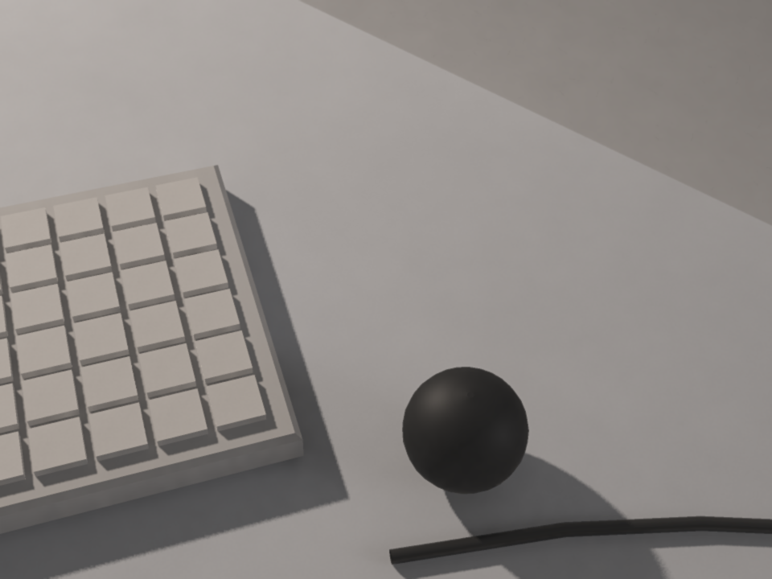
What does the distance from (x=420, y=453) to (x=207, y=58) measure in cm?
23.5

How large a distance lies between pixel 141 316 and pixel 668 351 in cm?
18.6

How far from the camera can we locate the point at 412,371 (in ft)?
1.254

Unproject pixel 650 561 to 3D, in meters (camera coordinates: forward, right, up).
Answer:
(0.339, 0.082, -0.085)

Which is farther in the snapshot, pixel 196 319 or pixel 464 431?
pixel 196 319

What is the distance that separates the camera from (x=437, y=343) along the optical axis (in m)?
0.390

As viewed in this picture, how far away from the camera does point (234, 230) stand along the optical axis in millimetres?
404

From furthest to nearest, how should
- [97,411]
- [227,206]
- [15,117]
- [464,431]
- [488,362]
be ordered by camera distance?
[15,117], [227,206], [488,362], [97,411], [464,431]

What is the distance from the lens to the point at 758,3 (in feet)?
6.241

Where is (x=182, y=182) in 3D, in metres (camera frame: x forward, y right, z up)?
(0.414, -0.077, 0.041)

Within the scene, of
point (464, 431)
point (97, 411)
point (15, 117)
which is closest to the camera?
point (464, 431)

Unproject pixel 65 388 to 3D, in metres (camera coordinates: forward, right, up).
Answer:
(0.354, -0.104, -0.032)

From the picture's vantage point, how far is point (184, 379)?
357 mm

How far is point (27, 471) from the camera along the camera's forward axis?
338 mm

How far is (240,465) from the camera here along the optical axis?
1.148ft

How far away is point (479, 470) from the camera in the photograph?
327 mm

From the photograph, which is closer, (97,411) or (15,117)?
(97,411)

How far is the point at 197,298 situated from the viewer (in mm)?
378

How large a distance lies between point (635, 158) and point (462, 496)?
1370 millimetres

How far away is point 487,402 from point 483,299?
0.081m

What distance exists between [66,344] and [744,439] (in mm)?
230

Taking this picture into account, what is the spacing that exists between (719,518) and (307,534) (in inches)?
5.12

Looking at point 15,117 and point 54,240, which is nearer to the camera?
point 54,240
